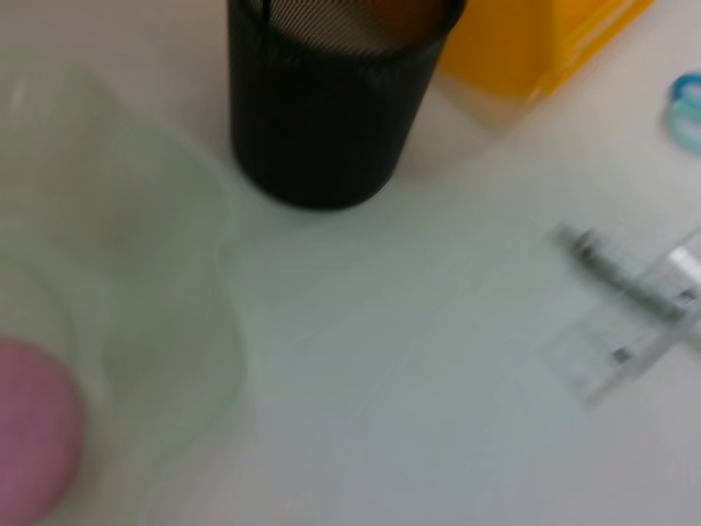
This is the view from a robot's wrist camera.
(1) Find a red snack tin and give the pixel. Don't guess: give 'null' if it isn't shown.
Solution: null
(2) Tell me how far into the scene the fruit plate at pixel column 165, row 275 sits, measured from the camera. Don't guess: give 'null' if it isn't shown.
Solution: The fruit plate at pixel column 165, row 275 sits about 27.6 cm away.
